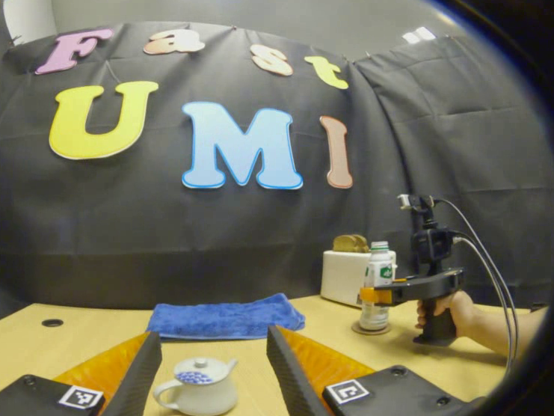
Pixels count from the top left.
### What distance separates the spot at pixel (x=81, y=84) from the camera? Use centimeters.
51.3

### how far away is the blue-patterned lid at (x=195, y=374) from the camera in this shot
Use centimeters.
19.0

### ok so the spot at pixel (x=77, y=332) and the spot at pixel (x=217, y=81), which one is further away from the camera in this shot
spot at pixel (x=217, y=81)

### How much is the distance from the blue-patterned lid at (x=195, y=374) to the spot at pixel (x=81, y=84)? Use centimeters.
96.6

### the spot at pixel (x=224, y=236) further than 100 centimeters from cam
No.

### Could you figure out which of the spot at pixel (x=61, y=136) and the spot at pixel (x=154, y=78) is farther away?
spot at pixel (x=154, y=78)

### How far into the scene is the spot at pixel (x=164, y=122), counting from the camera? Use centimeters.
61.9

### How far is it from the spot at pixel (x=224, y=236) over to the spot at pixel (x=217, y=81)? Use centimeters.
61.4

